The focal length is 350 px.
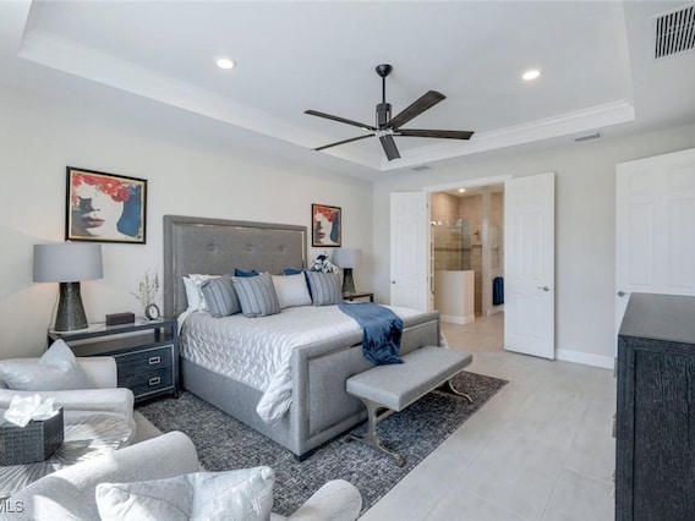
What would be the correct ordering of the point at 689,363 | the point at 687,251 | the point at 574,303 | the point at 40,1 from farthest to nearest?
the point at 574,303, the point at 687,251, the point at 40,1, the point at 689,363

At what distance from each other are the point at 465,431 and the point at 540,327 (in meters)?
2.37

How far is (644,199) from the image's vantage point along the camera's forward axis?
3.66m

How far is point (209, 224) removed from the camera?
12.4 feet

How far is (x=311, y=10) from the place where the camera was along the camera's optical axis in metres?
2.11

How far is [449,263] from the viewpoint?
7.52m

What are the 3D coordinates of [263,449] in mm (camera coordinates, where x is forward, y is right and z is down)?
(2318, -560, 1252)

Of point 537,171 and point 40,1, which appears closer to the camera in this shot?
point 40,1

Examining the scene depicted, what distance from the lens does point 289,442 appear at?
225cm

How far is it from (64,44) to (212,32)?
1.04m

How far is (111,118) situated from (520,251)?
15.4ft

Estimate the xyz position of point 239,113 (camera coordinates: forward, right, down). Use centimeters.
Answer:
(339, -106, -143)

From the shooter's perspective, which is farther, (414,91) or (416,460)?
(414,91)

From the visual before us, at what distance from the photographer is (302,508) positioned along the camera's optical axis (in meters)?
0.91

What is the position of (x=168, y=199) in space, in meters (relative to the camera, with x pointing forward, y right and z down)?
(3.47, -1.81, -0.61)

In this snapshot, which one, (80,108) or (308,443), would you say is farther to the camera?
(80,108)

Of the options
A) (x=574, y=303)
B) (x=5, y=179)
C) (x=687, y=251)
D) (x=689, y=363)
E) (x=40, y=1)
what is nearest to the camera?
(x=689, y=363)

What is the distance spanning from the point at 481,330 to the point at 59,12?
6193 mm

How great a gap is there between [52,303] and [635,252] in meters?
5.38

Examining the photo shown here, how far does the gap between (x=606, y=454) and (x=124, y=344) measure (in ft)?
12.4

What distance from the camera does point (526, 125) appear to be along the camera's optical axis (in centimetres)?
404

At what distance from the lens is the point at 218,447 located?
2.33 m

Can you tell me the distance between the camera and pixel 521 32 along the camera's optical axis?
238cm
